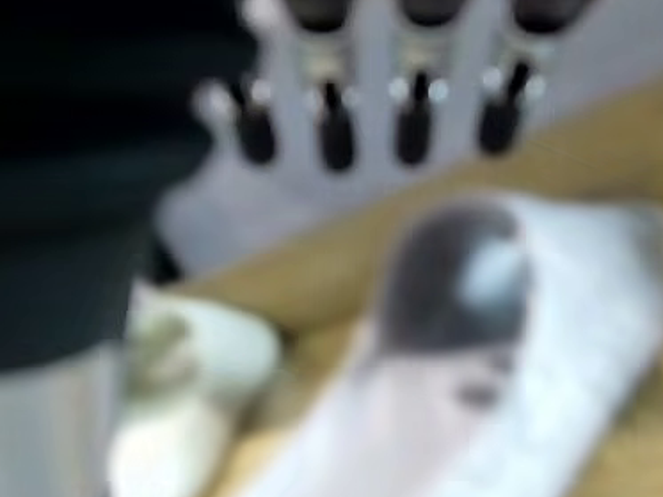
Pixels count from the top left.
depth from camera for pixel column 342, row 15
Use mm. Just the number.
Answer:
127
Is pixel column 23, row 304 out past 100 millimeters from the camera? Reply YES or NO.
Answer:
NO
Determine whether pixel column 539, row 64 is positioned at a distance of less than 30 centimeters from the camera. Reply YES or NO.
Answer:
YES
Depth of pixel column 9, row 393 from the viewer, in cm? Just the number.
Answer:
7.9
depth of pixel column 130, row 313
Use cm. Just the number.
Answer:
9.0
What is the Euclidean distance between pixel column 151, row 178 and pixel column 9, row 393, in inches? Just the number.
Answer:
1.5
